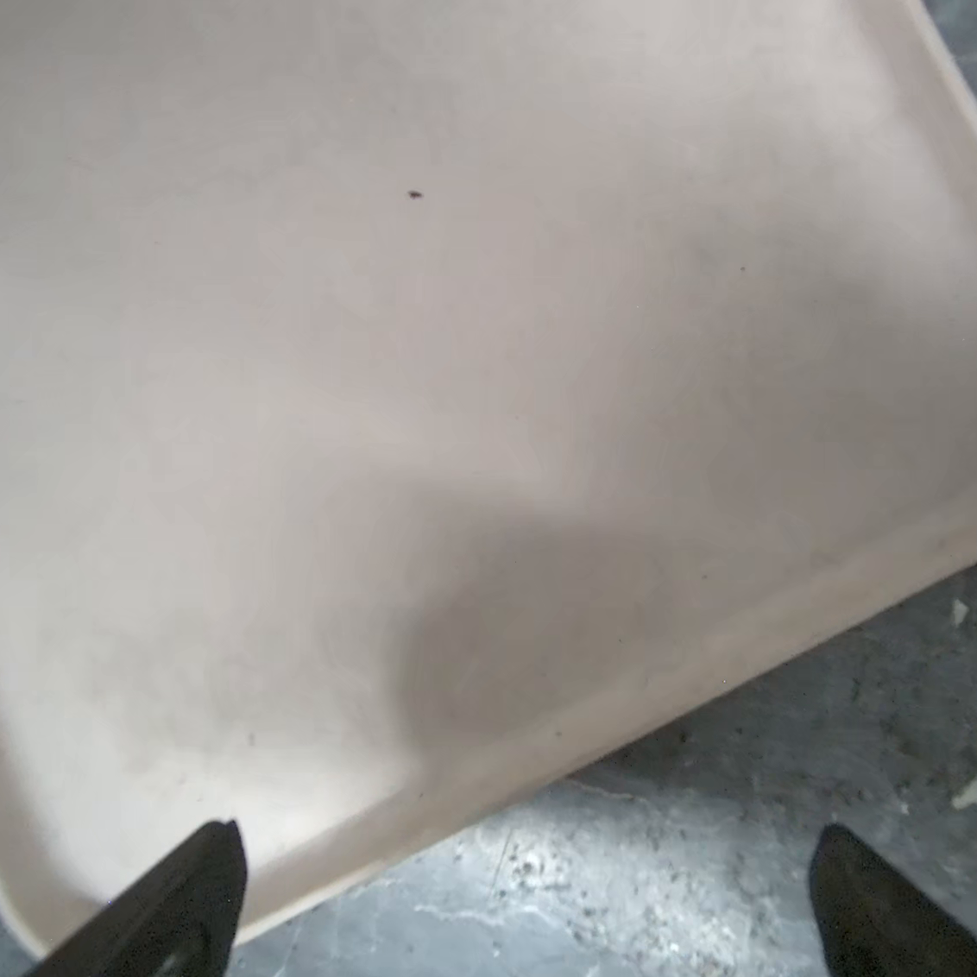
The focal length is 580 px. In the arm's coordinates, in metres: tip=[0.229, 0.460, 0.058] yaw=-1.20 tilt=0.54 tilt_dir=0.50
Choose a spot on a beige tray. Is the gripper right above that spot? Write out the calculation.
Beige tray: at (392, 379)
Going straight down, the gripper lands at: (548, 766)
Error right in the image ≈ -0.039 m
Error up in the image ≈ 0.086 m
Image right, in the arm's axes = (cos(yaw), sin(yaw)) = (cos(-1.20), sin(-1.20)) = (0.362, -0.932)
Image up, in the arm's axes = (-sin(yaw), cos(yaw)) = (0.932, 0.362)
Move = error right × image right + error up × image up = -0.039 × (0.362, -0.932) + 0.086 × (0.932, 0.362) = (0.066, 0.067) m
New position = tip + move = (0.229, 0.460) + (0.066, 0.067) = (0.295, 0.527) m
Distance to move = √(0.066² + 0.067²) = 0.094 m
Lined up (within 0.02 m)? 0.094 ≥ 0.02, so no
